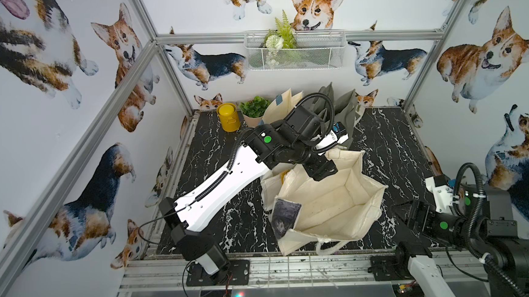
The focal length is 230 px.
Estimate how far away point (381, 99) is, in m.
1.254
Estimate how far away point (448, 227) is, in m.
0.464
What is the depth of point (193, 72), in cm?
108.8
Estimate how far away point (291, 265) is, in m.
0.772
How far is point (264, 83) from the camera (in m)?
1.143
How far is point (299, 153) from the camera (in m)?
0.527
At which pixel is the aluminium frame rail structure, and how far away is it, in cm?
(265, 274), 75.8 cm
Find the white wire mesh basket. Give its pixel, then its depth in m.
(290, 52), 0.868 m
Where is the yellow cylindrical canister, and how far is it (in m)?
(229, 119), 1.081 m
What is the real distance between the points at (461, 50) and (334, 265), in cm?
93.7
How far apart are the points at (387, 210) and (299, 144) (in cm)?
58.2
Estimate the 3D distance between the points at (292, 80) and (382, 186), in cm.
68.5
